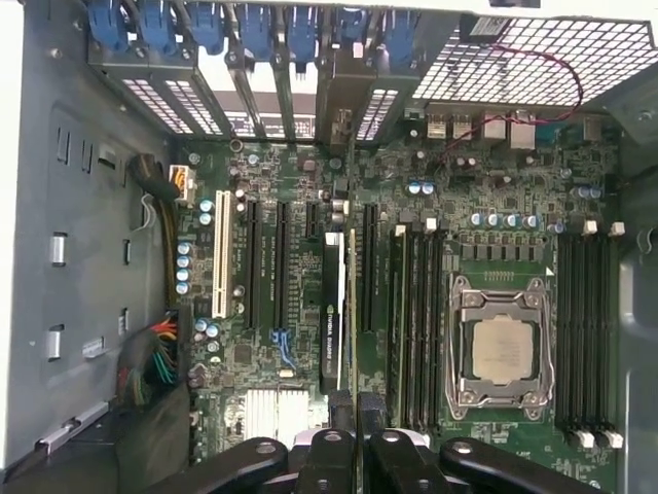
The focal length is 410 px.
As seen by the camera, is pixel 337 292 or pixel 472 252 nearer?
pixel 337 292

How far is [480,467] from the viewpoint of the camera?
0.10 metres

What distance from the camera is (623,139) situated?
29.6cm

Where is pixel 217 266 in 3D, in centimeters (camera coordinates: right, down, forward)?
(-7.3, 0.9, 27.3)

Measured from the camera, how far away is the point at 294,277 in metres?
0.29

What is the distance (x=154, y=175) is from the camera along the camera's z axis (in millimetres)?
227

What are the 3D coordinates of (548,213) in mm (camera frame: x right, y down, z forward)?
(162, -29, 297)

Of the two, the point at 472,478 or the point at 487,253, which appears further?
the point at 487,253

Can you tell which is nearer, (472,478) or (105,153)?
(472,478)

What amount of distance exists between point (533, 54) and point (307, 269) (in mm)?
182

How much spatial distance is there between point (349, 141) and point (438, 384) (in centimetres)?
17.9

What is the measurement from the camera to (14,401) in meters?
0.14

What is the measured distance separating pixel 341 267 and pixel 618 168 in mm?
234

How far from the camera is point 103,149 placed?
0.20 metres

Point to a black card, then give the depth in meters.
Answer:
[331,310], 0.220 meters

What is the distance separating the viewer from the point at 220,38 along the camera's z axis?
169 millimetres

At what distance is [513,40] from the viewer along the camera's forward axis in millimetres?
182

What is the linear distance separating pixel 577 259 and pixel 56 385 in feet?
1.06

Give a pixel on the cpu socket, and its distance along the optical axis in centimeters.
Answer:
[501,350], 28.6 centimeters
